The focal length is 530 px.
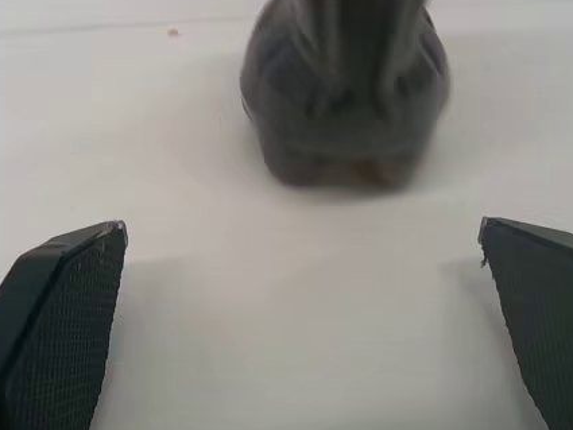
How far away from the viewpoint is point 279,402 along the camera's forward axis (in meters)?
0.099

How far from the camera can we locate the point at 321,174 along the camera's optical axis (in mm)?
127

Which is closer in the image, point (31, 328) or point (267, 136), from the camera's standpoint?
point (31, 328)

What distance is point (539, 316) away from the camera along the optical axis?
0.084 m

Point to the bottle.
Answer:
(349, 65)

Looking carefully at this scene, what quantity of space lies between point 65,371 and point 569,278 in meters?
0.071

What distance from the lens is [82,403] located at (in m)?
0.078

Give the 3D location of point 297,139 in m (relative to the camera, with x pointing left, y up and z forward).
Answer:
(-0.002, 0.016, 0.112)

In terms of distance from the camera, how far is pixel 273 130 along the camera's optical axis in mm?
115

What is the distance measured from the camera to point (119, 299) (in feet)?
0.351

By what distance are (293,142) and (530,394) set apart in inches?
2.53

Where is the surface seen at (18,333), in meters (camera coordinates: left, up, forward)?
(0.032, -0.014, 0.062)

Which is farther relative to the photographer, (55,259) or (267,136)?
(267,136)

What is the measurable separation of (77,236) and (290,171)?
0.054m

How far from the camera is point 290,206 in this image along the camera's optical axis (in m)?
0.128

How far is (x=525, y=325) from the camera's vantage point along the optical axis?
8.9 cm
